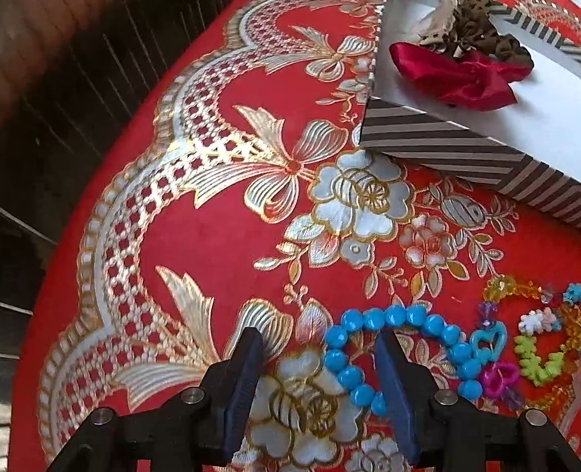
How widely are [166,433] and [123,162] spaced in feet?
0.518

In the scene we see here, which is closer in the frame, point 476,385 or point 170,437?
point 170,437

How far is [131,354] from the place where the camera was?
126mm

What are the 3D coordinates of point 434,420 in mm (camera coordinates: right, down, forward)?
(37, 47, 65)

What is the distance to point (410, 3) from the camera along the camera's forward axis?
0.738 feet

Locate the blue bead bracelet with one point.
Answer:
(402,322)

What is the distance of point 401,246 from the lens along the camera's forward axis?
138mm

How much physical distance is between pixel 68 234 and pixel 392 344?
0.593ft

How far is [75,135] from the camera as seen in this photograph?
25.3 centimetres

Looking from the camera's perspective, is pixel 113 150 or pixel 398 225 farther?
pixel 113 150

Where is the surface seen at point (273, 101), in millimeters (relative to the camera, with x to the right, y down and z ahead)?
(-11, -81, 177)

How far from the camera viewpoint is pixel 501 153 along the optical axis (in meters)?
0.116

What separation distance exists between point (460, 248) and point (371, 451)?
102mm

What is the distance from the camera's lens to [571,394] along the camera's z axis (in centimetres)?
10.0

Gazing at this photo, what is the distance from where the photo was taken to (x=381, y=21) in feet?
0.517

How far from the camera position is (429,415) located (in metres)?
0.067

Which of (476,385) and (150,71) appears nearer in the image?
(476,385)

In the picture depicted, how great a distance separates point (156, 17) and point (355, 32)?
0.851 feet

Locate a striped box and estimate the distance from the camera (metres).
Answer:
[519,169], 0.119 metres
